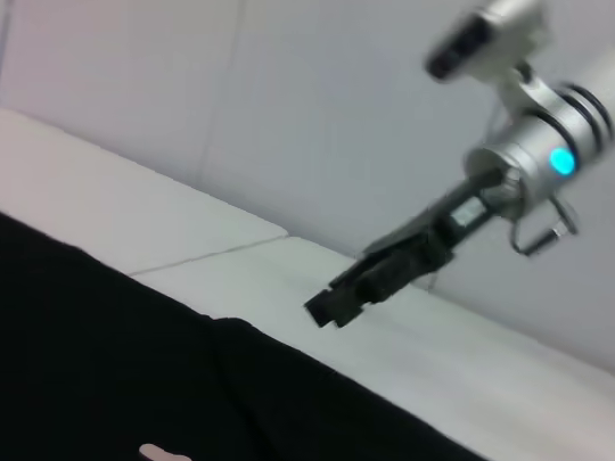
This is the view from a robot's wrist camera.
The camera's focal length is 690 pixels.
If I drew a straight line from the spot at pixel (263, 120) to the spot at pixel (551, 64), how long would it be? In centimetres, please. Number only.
35.3
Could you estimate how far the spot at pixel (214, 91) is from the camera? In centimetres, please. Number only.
91.9
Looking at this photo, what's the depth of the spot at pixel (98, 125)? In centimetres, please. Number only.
99.9
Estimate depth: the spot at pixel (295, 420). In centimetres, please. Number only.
45.5
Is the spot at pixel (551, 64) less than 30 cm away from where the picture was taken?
nope
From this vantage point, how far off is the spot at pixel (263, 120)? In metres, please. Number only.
0.899
